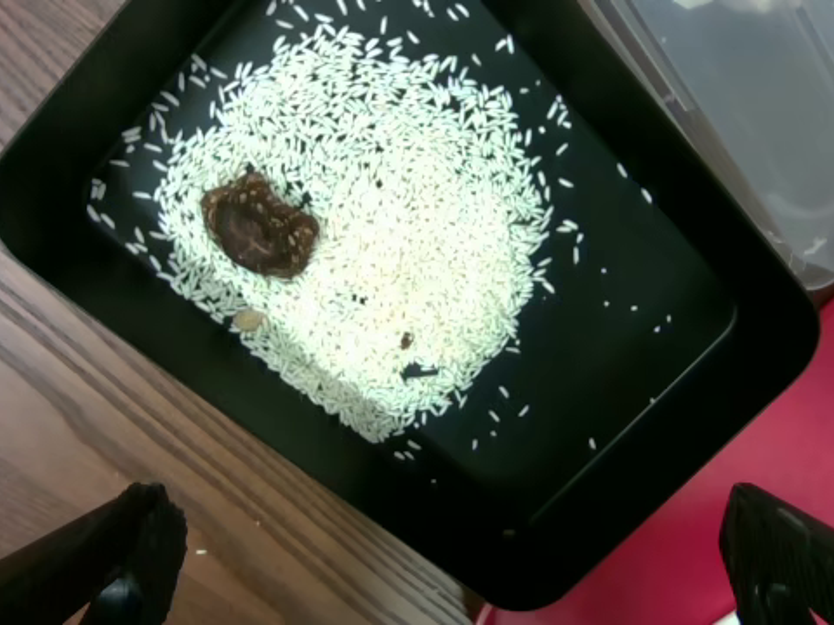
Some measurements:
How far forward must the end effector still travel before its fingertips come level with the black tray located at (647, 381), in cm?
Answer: 15.8 cm more.
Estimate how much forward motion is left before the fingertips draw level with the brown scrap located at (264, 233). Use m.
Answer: Roughly 0.127 m.
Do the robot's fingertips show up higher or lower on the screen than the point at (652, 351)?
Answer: In the image, the robot's fingertips appear lower than the point at (652, 351).
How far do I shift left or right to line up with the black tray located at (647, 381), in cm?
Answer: 9.3 cm to the right, more or less.
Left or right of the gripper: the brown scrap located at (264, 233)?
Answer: The brown scrap located at (264, 233)? left.
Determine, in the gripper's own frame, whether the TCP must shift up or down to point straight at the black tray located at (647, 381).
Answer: It's down in the gripper's frame.
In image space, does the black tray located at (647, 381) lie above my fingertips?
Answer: Yes.
